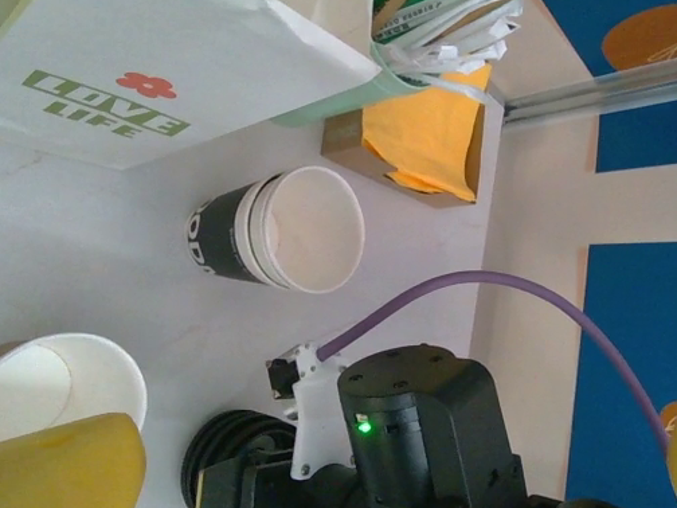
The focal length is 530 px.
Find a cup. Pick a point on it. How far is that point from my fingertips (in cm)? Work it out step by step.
Where the fingertips would meet: at (404, 439), depth ≈ 9.4 cm
Cup: at (289, 230), depth ≈ 35.0 cm
Forward = object depth - fingertip depth = 35.0 - 9.4 = 25.6 cm
Right of the fingertips ≈ -7.2 cm
Down from the fingertips ≈ -4.3 cm
Straight-line distance = sqrt(forward^2 + right^2 + down^2) = sqrt(25.6^2 + (-7.2)^2 + (-4.3)^2) = 26.9 cm
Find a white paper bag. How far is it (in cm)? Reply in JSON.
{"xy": [140, 51], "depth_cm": 21.0}
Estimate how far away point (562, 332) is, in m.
0.731
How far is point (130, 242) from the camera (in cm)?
39.3
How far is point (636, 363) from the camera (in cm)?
65.9
